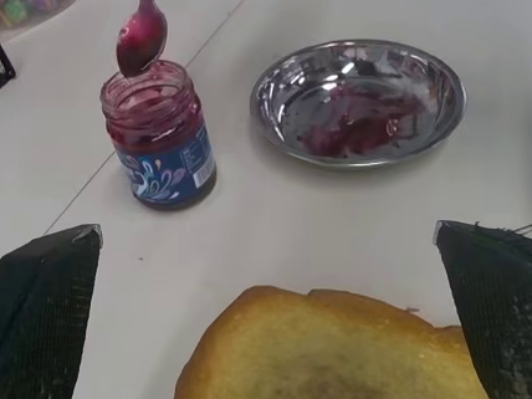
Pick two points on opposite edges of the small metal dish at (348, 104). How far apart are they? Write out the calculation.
Actual span: about 13.9 cm
Edges: (251, 104), (465, 104)
Apparent span = 465 - 251 = 214 px
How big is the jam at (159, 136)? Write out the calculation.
Actual span: about 8.4 cm
Edges: (141, 76), (182, 207)
Apparent span = sqrt((182 - 141)^2 + (207 - 76)^2) = 137 px
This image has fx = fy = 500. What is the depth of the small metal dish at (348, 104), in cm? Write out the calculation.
Depth = focal length * actual span / apparent span = 500 * 13.9 / 214 = 32.5 cm
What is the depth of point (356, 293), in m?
0.23
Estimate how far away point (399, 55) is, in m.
0.35
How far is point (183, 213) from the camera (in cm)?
31.5
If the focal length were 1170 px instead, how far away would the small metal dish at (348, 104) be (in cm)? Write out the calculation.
Depth = focal length * actual span / apparent span = 1170 * 13.9 / 214 = 76.0 cm
